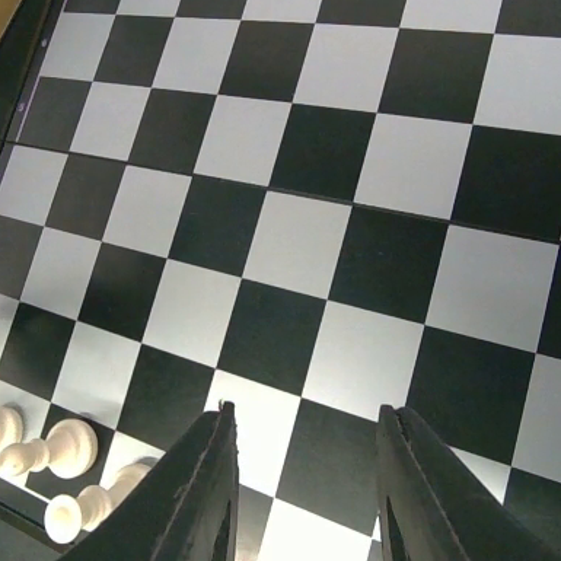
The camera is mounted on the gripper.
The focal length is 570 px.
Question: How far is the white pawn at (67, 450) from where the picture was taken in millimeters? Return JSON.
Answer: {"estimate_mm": 193}

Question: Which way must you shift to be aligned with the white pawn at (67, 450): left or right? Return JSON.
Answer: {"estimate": "left"}

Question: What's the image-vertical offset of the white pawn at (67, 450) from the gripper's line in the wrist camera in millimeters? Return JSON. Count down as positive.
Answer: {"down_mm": 76}

